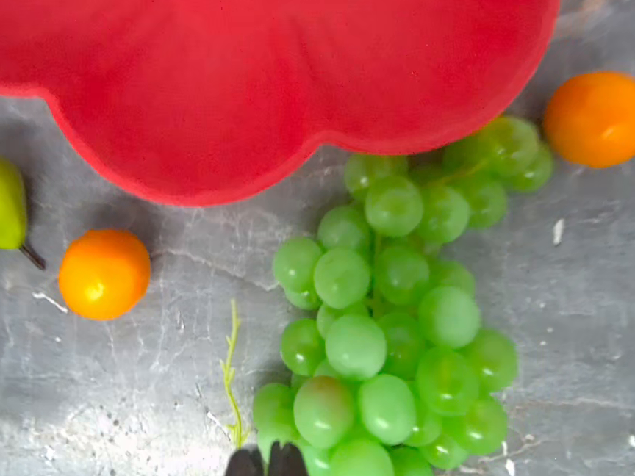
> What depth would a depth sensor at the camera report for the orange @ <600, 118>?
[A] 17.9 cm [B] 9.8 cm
A
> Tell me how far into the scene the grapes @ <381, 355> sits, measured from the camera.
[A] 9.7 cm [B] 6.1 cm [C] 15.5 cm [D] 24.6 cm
C
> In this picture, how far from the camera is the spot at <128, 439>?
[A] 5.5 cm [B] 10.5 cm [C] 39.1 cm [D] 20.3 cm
D
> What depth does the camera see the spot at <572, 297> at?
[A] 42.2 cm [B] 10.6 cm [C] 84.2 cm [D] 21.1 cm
D
